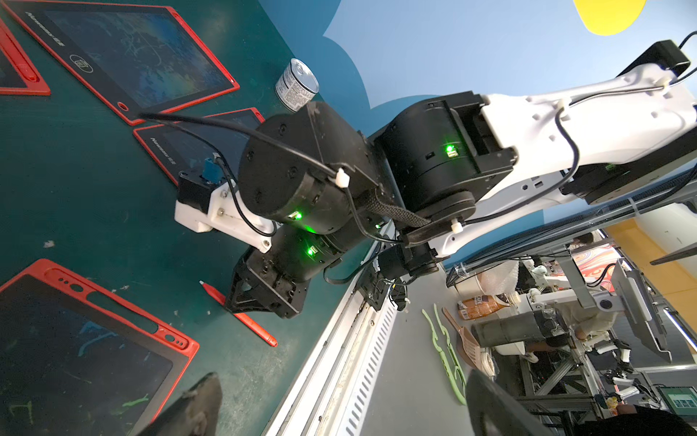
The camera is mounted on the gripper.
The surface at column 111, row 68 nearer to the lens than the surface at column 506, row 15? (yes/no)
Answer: Yes
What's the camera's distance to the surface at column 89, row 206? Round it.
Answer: 23cm
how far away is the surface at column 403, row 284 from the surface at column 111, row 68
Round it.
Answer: 56cm
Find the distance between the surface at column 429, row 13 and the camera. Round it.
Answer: 53cm
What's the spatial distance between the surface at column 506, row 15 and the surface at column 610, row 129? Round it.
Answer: 47cm
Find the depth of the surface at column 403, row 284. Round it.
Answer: 54cm
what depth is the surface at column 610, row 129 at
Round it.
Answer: 19cm
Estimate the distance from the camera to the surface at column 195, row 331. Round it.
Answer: 25cm
